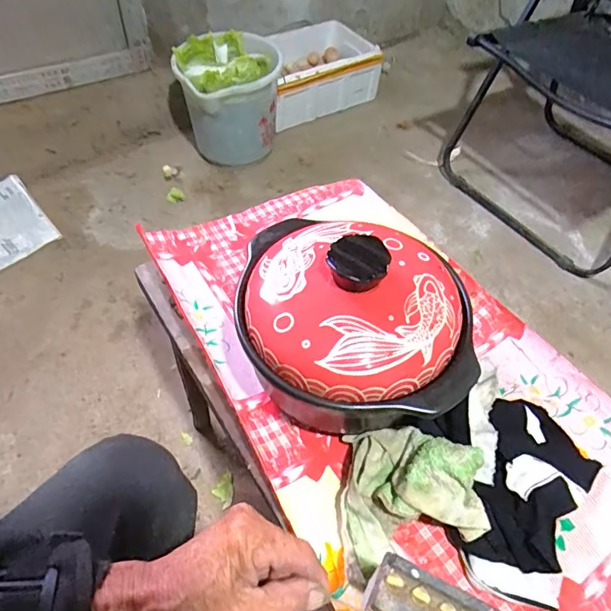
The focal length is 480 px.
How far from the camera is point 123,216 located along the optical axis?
1.174 m

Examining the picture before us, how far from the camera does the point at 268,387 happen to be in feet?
1.818

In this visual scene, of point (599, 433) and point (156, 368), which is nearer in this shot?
point (599, 433)

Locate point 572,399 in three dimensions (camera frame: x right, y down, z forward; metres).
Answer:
(0.314, 0.110, 0.566)

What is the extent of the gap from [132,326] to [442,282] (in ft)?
2.318

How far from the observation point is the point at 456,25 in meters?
1.827

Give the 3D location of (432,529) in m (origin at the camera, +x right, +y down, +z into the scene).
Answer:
(0.125, 0.221, 0.475)

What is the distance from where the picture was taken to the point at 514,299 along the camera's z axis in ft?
3.527

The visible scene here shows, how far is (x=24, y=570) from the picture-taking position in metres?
0.272

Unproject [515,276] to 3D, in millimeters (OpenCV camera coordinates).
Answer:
(491, -67, 1122)

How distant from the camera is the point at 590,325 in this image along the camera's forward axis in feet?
3.435

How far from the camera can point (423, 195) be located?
1.320 metres

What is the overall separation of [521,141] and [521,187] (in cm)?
24.4

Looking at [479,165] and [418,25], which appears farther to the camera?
[418,25]

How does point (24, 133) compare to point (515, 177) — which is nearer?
point (24, 133)

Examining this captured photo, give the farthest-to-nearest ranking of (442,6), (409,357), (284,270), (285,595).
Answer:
(442,6)
(284,270)
(409,357)
(285,595)

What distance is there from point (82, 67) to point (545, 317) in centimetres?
131.5

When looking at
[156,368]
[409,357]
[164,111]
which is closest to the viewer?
[409,357]

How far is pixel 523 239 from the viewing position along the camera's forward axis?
3.919 feet

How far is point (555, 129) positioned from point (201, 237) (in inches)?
54.06

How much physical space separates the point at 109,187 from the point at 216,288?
787 millimetres

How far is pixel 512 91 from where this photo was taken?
1.758 metres

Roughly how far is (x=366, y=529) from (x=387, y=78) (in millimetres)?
1581
